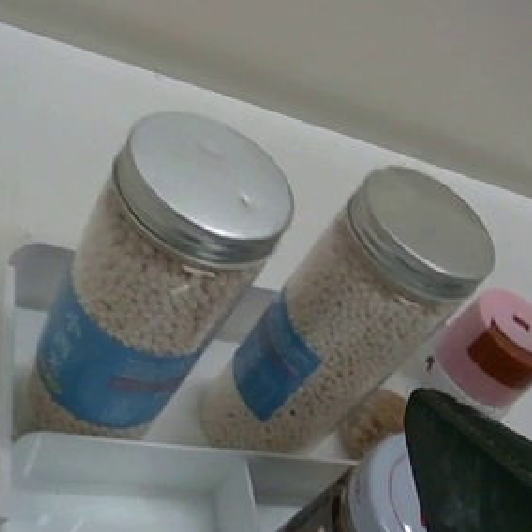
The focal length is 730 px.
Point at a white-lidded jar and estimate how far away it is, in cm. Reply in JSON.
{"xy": [192, 216], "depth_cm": 21.1}
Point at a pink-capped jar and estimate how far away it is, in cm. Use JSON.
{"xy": [499, 347], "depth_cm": 31.8}
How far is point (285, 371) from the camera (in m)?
0.30
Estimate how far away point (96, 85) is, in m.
0.51
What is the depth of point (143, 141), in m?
0.22
